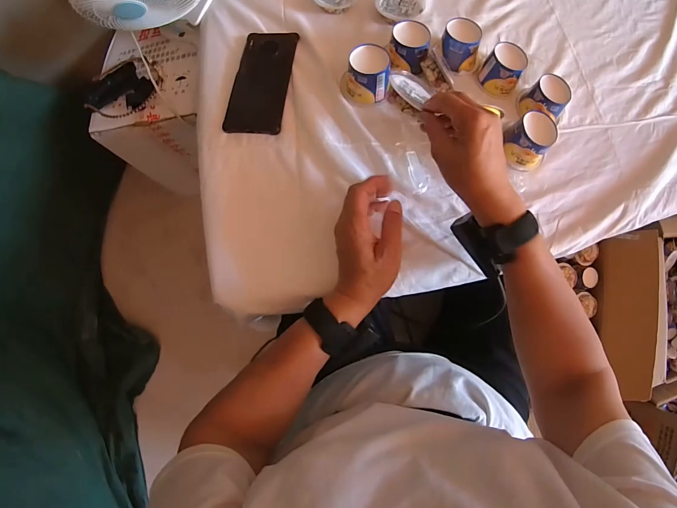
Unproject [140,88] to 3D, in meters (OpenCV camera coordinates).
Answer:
(-0.342, -0.268, 0.513)

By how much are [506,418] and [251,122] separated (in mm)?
483

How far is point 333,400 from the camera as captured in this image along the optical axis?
408 millimetres

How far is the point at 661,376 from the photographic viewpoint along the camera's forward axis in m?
0.67

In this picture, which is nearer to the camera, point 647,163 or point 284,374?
point 284,374

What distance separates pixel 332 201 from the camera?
1.378ft

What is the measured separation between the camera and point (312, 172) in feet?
1.40

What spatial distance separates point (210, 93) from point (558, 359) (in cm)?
51.0

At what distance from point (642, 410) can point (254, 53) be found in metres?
1.28

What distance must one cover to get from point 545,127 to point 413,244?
21.3 centimetres

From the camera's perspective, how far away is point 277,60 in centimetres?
44.0

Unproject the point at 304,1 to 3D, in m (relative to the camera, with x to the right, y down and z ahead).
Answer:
(-0.061, -0.381, 0.465)

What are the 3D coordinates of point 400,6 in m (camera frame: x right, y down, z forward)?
(0.083, -0.357, 0.443)

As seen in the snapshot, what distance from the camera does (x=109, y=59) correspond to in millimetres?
543

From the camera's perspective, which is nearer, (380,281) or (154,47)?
(380,281)

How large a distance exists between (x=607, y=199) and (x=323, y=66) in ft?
1.40

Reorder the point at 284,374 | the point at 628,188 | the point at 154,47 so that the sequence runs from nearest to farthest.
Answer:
the point at 284,374 → the point at 628,188 → the point at 154,47

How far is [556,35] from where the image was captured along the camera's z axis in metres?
0.45

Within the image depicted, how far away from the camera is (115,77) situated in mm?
510

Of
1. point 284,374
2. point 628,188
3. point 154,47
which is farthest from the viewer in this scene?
point 154,47

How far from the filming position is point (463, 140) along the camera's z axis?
0.29 m

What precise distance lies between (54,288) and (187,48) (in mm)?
772

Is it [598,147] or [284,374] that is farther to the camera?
[598,147]
